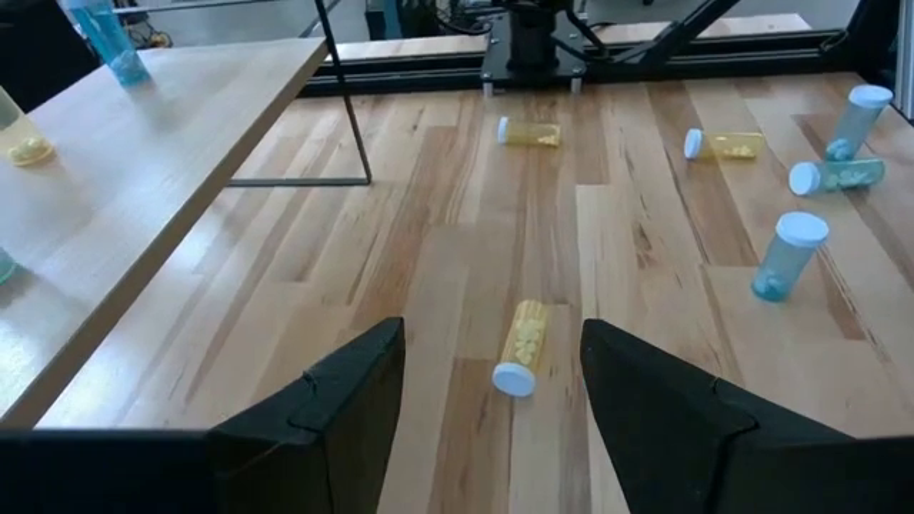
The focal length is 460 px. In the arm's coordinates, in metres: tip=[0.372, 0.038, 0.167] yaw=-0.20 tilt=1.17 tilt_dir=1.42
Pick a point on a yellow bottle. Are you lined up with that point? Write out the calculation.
Yellow bottle: at (521, 344)
Spot straight below the gripper: below the image
Error right in the image ≈ 0.010 m
Error up in the image ≈ 0.121 m
Image right, in the arm's axes = (cos(yaw), sin(yaw)) = (cos(-0.20), sin(-0.20)) = (0.980, -0.199)
Image up, in the arm's axes = (-sin(yaw), cos(yaw)) = (0.199, 0.980)
Move = error right * image right + error up * image up = 0.010 * (0.980, -0.199) + 0.121 * (0.199, 0.980) = (0.034, 0.117) m
Target = tip + move = (0.372, 0.038) + (0.034, 0.117) = (0.406, 0.155) m
Distance to move = sqrt(0.034^2 + 0.117^2) = 0.122 m
Lined up (within 0.02 m)? 0.122 >= 0.02, so no
